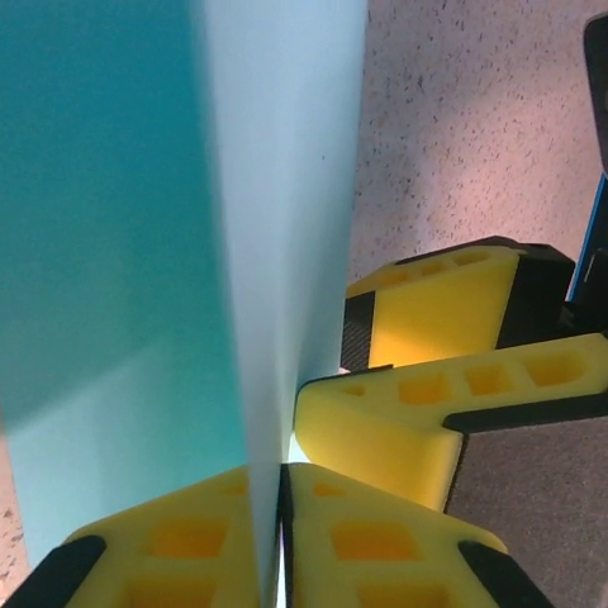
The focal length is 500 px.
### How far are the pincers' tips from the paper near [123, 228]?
about 2.2in

